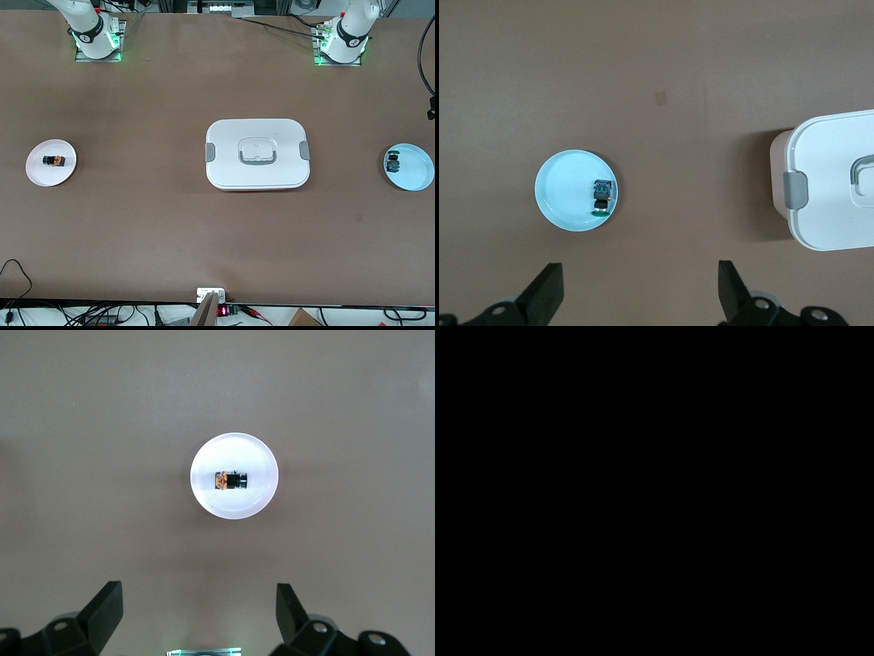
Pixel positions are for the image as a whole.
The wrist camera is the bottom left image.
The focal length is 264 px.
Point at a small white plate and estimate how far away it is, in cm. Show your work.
Pixel: (235, 504)
Edges: (190, 476), (278, 476)
Apparent size = 278 - 190 = 88 px
Actual size ≈ 18.5 cm
Depth = focal length * actual size / apparent size = 264 * 18.5 / 88 = 55.5 cm
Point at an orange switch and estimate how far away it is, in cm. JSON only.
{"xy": [231, 480], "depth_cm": 54.5}
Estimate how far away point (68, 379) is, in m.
0.519
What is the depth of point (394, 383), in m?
0.529
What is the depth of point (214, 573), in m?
0.628
